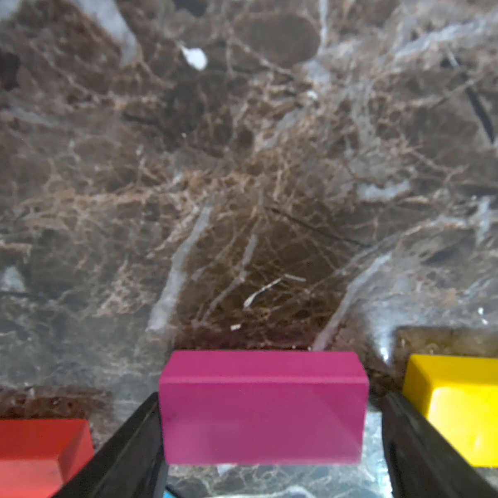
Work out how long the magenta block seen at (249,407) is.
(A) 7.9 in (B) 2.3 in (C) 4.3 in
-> B
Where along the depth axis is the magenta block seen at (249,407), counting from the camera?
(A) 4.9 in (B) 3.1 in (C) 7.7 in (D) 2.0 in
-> B
